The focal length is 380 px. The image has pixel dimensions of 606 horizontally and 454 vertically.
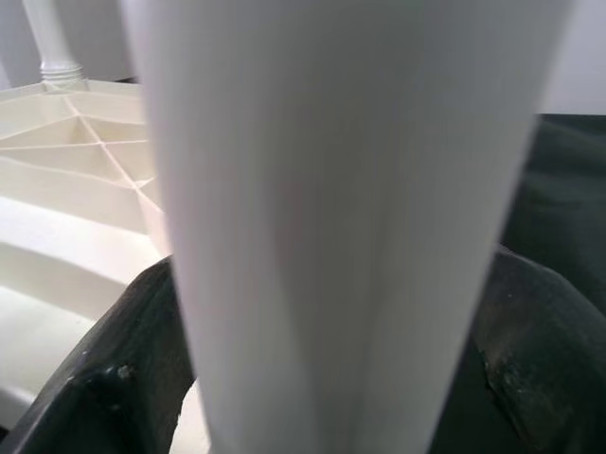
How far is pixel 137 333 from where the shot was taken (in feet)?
0.198

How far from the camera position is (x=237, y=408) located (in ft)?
0.210

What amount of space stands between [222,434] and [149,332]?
2.4cm

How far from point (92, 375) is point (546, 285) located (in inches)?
2.92

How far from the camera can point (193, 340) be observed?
0.069 m

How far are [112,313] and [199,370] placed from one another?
18mm

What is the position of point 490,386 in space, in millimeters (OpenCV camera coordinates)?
(37, 32, 75)

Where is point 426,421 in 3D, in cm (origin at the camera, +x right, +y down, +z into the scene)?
(2.6, 4.1, 8.0)

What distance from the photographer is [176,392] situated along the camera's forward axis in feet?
0.214

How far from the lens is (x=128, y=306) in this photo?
0.064m

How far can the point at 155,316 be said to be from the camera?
0.063 m

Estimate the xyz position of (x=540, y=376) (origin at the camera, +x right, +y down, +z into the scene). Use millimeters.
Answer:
(38, 24, 61)

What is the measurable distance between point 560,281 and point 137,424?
7.5cm

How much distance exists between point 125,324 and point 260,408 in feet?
0.083

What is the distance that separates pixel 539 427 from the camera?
0.061m

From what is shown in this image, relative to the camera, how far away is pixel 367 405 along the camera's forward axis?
6.1 centimetres

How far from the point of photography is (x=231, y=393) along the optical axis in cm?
6.4
